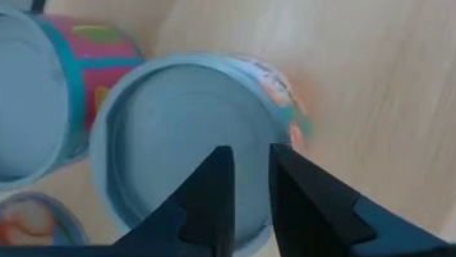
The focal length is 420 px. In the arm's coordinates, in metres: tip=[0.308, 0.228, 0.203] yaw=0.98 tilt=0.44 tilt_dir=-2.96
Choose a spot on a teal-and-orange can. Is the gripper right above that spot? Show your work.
Teal-and-orange can: at (26, 68)
Spot straight below the gripper: (256, 157)
Gap right in the picture ~ -0.083 m
Gap up in the picture ~ 0.025 m
Picture right, in the arm's axes = (cos(yaw), sin(yaw)) = (cos(0.98), sin(0.98)) = (0.557, 0.830)
Picture up, in the arm's axes = (-sin(yaw), cos(yaw)) = (-0.830, 0.557)
Move = gap right * picture right + gap up * picture up = -0.083 * (0.557, 0.830) + 0.025 * (-0.830, 0.557) = (-0.067, -0.055) m
New position = tip + move = (0.308, 0.228) + (-0.067, -0.055) = (0.241, 0.173) m
Length of the move = sqrt((-0.067)**2 + (-0.055)**2) = 0.087 m
Lined up (within 0.02 m)? 0.087 >= 0.02, so no
